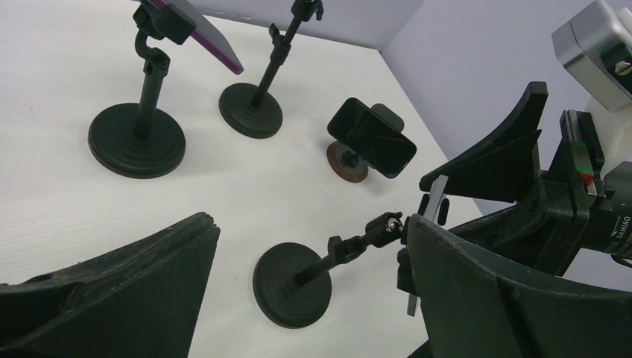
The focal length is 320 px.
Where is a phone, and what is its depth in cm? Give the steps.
Location: (358, 128)
Endpoints: (338, 112), (406, 165)
Size in pixels = √((406 - 338)² + (165 - 112)²) = 86 px
Actual size ≈ 14.9 cm
Distance = focal length · actual size / size in pixels = 320 · 14.9 / 86 = 55.4 cm
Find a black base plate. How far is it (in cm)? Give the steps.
Location: (295, 305)
Endpoints: (271, 248), (312, 323)
Size in pixels = √((312 - 271)² + (323 - 248)²) = 85 px
Actual size ≈ 11.0 cm
Distance = focal length · actual size / size in pixels = 320 · 11.0 / 85 = 41.4 cm
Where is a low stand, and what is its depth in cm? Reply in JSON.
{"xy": [249, 106], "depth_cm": 54.2}
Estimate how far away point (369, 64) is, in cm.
89.4
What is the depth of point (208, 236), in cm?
13.8
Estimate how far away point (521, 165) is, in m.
0.242
